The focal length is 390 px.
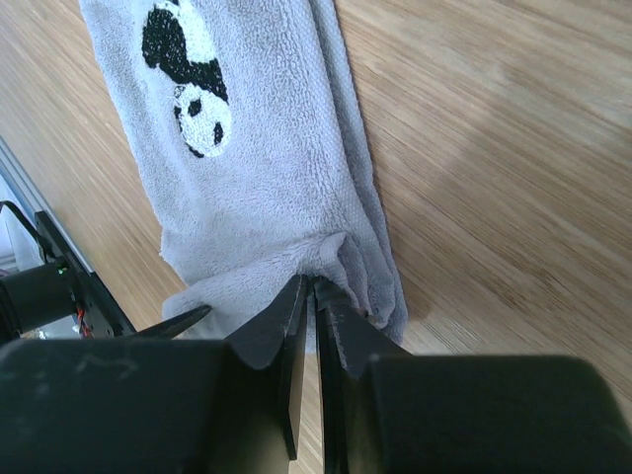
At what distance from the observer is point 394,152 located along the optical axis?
0.125 m

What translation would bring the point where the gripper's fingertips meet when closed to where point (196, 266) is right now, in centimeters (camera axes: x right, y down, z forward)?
(-5.9, -0.3, 4.9)

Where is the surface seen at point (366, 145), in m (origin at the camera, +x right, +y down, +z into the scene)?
(0.017, -0.031, 0.130)

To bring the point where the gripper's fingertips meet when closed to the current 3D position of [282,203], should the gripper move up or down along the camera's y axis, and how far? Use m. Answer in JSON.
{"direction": "up", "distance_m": 0.030}

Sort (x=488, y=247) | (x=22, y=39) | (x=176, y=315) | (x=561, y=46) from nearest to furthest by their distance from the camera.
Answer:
1. (x=561, y=46)
2. (x=488, y=247)
3. (x=176, y=315)
4. (x=22, y=39)

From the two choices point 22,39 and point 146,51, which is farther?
point 22,39

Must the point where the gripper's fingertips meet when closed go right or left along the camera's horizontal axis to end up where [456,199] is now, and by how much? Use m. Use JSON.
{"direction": "right", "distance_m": 0.045}

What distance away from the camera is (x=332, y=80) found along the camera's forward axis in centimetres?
12.8

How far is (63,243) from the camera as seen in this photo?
428mm

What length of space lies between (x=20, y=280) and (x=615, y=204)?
0.477 meters

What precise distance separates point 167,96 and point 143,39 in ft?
0.089

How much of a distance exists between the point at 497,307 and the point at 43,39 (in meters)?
0.368

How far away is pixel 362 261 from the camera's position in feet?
0.444

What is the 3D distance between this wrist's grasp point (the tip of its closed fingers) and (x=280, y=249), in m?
0.019

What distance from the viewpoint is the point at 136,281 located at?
1.049 feet

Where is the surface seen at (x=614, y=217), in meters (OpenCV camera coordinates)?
(0.071, -0.004, 0.091)

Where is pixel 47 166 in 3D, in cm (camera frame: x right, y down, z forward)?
(-27.9, -7.3, 39.6)

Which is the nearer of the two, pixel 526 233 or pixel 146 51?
pixel 526 233

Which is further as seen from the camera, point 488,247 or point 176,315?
point 176,315

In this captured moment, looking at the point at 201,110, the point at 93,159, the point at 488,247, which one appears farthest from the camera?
the point at 93,159

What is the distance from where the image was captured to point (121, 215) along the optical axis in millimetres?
298

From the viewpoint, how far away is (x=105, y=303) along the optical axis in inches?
15.17

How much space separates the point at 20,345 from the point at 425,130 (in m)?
0.109

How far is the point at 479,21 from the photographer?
9.8 cm

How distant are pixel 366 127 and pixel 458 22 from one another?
0.040 metres

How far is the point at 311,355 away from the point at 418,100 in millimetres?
127

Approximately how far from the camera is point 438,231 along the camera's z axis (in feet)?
0.403
